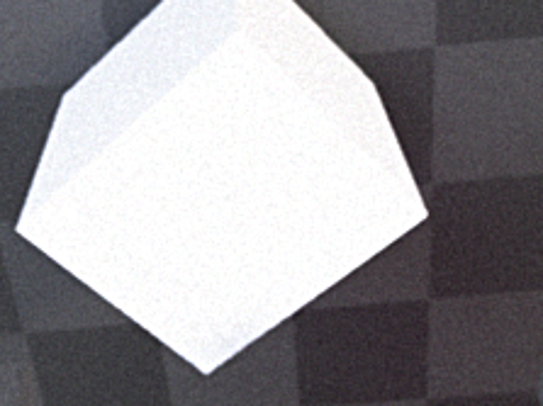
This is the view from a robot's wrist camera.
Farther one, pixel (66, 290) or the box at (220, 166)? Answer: pixel (66, 290)
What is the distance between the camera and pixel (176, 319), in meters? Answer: ~0.198 m
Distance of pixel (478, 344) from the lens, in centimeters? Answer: ~30.4 cm
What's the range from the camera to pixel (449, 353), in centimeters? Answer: ~30.6 cm
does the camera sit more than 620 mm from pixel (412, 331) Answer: no
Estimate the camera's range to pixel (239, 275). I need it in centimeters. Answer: ~19.2 cm
